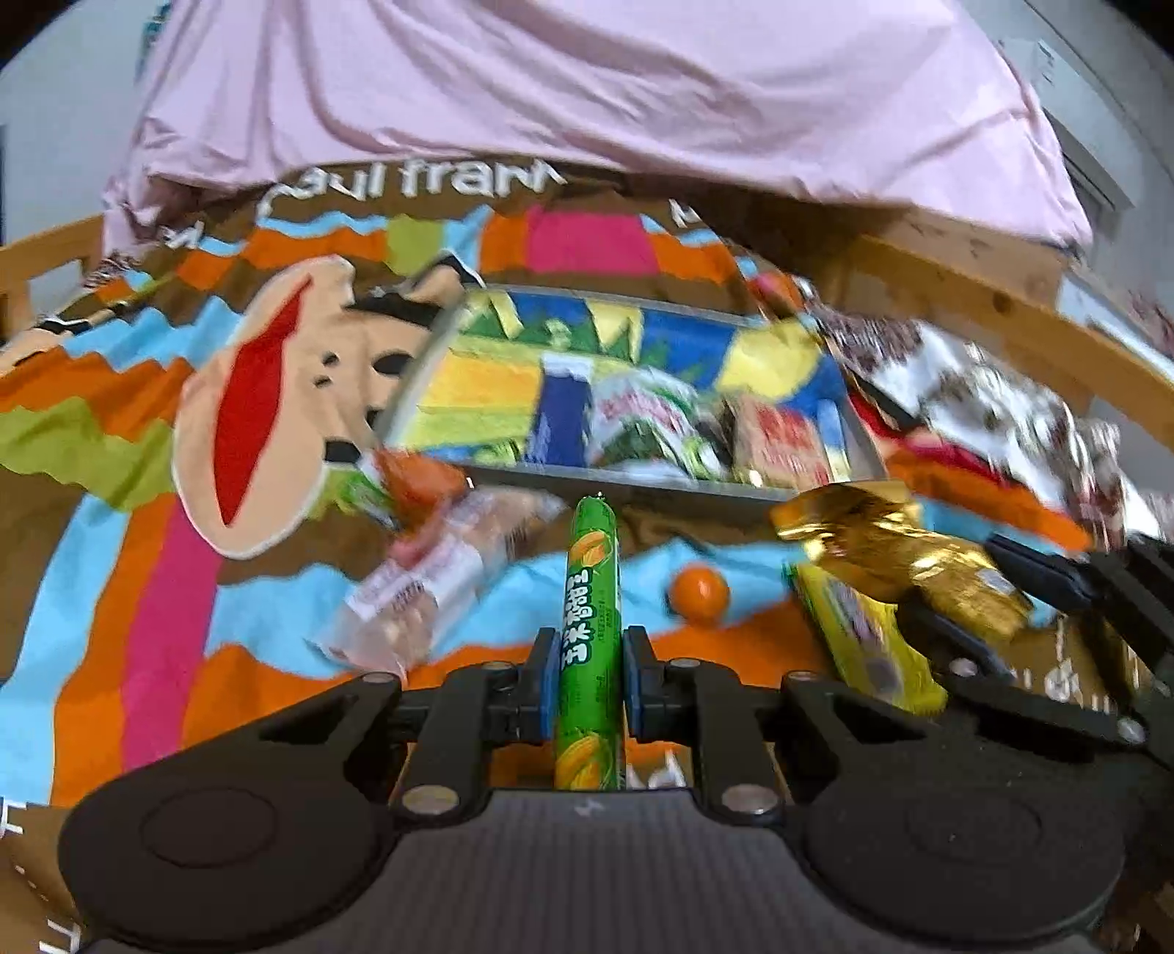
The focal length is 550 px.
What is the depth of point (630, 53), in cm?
52.4
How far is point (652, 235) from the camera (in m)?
0.571
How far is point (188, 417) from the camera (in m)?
0.315
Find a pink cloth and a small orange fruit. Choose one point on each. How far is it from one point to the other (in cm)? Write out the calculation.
Pink cloth: pixel (829, 100), depth: about 52.6 cm
Small orange fruit: pixel (698, 591), depth: about 27.7 cm
Offset in the image plane: about 65.2 cm
Depth offset = 52.6 - 27.7 = 24.9 cm
Distance = sqrt(offset in the image plane^2 + depth offset^2) = sqrt(65.2^2 + 24.9^2) = 69.8 cm
